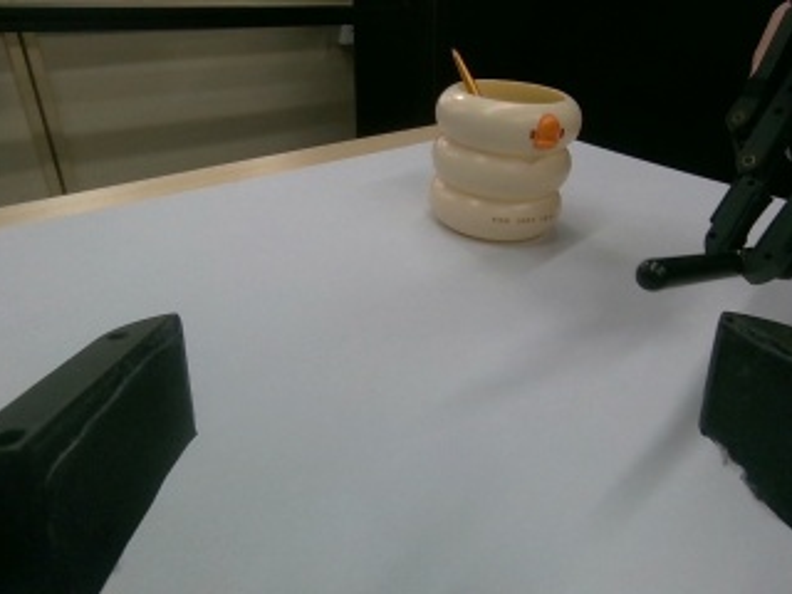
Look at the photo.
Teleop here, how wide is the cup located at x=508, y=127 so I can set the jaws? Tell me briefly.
The true width of the cup located at x=508, y=127 is 9.6 cm.
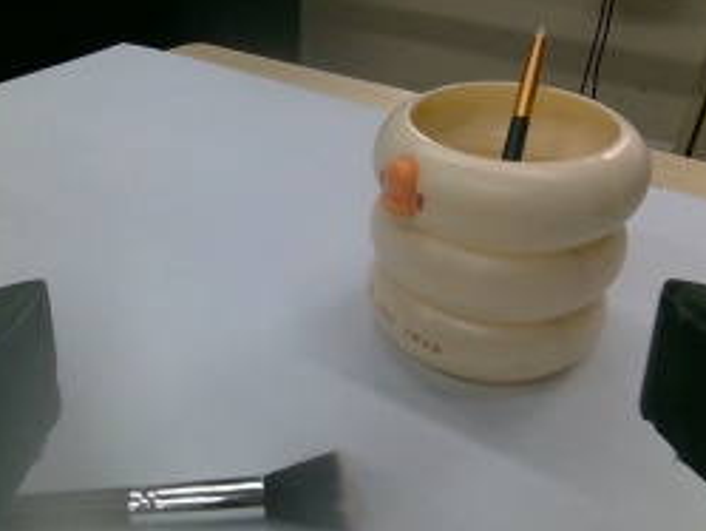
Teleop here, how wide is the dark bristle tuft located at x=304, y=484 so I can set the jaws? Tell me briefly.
The true width of the dark bristle tuft located at x=304, y=484 is 2.6 cm.
